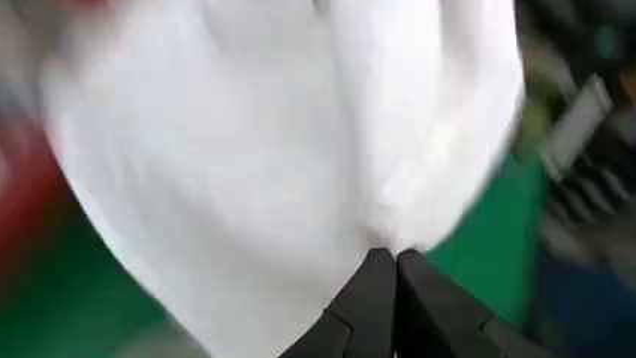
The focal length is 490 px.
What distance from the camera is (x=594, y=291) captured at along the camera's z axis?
796 mm

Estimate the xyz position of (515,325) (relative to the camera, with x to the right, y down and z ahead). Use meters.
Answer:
(0.253, 0.188, 0.605)

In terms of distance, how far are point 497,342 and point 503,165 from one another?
0.725 meters

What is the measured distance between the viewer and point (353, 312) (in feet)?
0.239

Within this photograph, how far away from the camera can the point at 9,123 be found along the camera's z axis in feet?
1.017

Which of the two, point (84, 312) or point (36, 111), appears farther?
point (84, 312)

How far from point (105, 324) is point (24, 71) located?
227 millimetres

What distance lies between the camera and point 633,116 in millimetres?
946

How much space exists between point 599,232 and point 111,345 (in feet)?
3.025

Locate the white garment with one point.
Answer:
[374,214]

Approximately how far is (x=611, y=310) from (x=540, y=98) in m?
0.380

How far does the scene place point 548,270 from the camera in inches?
29.15

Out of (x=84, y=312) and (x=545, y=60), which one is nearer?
(x=84, y=312)

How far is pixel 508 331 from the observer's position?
66 millimetres

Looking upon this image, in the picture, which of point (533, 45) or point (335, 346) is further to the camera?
point (533, 45)

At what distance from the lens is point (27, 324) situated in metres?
0.419

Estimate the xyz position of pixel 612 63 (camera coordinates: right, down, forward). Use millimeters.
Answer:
(472, -184, 758)

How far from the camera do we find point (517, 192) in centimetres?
71.9
